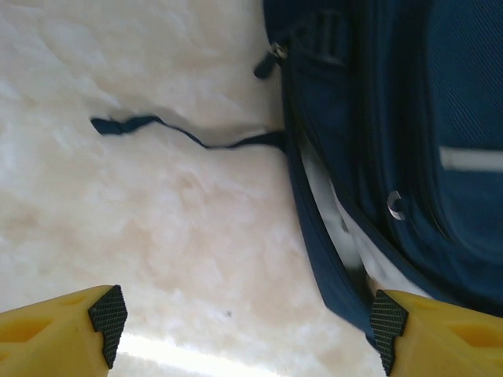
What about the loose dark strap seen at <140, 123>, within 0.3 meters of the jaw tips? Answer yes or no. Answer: Yes
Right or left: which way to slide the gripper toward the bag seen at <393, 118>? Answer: Right
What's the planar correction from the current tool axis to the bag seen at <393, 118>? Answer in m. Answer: 0.080 meters right, 0.033 meters up
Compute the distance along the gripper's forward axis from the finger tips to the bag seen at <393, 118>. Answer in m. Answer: 0.103 meters
